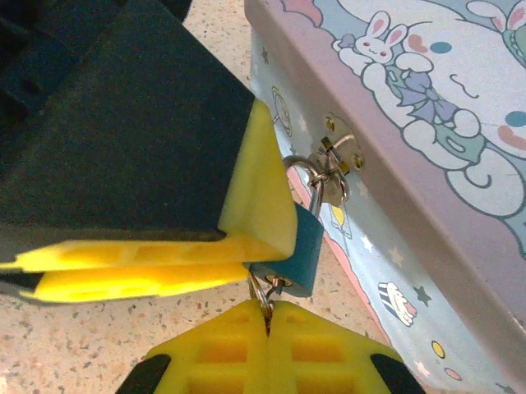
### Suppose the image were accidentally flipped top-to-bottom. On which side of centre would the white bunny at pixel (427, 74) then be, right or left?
right

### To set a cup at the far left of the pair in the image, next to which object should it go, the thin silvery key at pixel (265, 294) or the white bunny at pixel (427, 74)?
the thin silvery key

